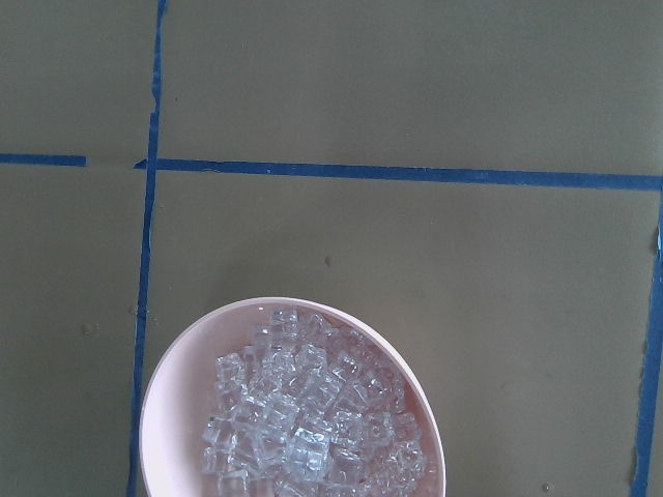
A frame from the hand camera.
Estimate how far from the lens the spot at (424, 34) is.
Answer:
36.3 cm.
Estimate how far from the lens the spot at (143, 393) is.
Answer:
43.8 cm.
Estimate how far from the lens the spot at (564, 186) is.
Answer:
33.8 cm.
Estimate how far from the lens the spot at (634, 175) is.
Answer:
32.6 cm.
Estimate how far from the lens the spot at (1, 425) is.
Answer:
48.5 cm.
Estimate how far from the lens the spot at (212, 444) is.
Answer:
36.6 cm.
